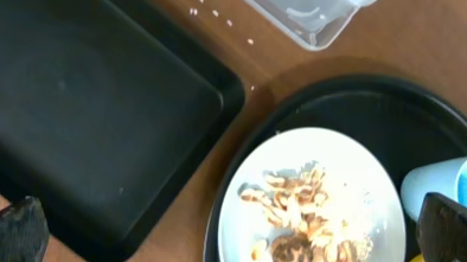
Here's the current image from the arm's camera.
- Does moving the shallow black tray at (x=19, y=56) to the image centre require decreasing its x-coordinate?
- no
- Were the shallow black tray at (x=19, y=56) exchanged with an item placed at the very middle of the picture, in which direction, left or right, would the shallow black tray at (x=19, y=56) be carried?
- right
